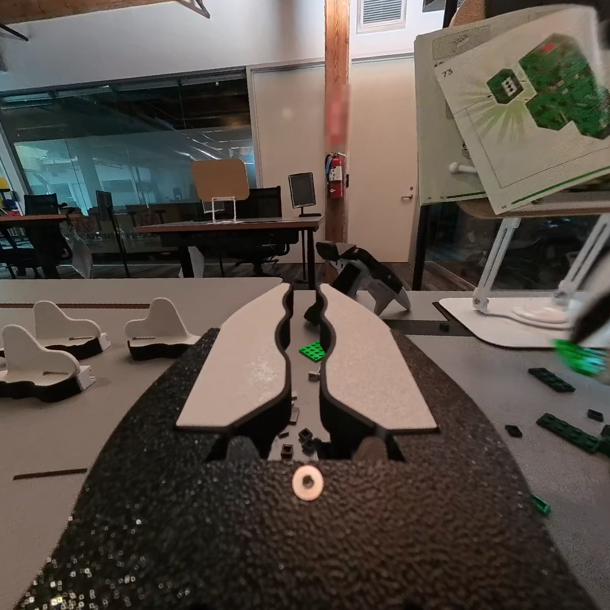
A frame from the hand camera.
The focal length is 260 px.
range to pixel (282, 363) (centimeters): 8
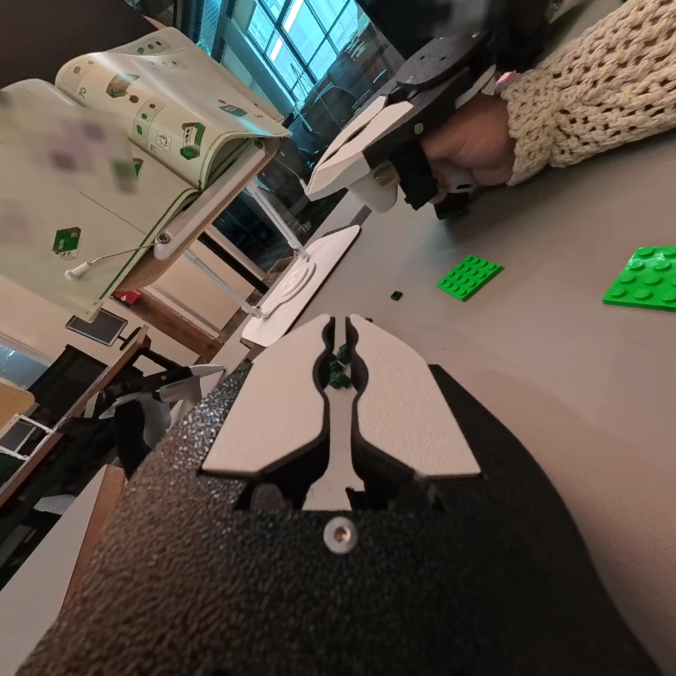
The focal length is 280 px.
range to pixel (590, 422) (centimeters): 11
